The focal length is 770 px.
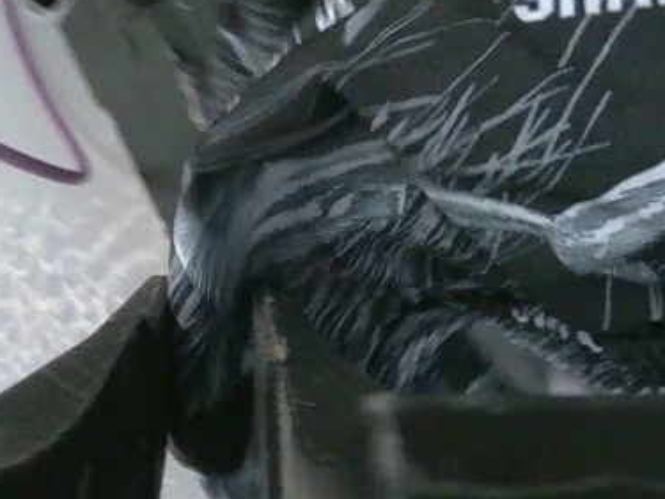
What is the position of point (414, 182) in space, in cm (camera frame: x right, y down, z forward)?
(1.4, -1.2, 14.3)

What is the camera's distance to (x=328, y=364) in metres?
0.101

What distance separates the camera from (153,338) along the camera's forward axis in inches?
4.87

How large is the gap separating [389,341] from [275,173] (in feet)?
0.143

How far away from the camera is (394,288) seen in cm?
15.5

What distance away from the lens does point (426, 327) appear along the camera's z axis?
6.22 inches

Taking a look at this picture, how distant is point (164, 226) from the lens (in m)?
0.375

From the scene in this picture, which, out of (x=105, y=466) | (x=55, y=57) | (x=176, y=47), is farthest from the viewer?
(x=55, y=57)

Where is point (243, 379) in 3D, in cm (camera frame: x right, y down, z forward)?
(-1.6, 2.3, 13.9)

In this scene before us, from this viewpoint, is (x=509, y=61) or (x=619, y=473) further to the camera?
(x=509, y=61)

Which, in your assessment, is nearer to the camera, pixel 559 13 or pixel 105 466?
pixel 105 466

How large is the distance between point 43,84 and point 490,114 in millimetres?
355

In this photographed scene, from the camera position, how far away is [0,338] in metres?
0.484

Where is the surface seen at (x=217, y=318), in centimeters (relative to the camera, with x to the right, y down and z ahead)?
(-2.1, 1.2, 13.5)

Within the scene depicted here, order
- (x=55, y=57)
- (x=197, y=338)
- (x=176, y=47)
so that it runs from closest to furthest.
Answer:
(x=197, y=338) → (x=176, y=47) → (x=55, y=57)

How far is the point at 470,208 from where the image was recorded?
0.476 feet

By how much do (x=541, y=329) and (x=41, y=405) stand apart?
0.101m

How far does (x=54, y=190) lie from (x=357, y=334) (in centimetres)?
32.6

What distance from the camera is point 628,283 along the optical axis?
148mm

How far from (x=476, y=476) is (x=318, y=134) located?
4.13 inches

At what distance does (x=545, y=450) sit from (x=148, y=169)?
0.359 meters

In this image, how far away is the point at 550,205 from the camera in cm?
14.3

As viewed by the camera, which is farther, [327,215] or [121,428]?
[327,215]
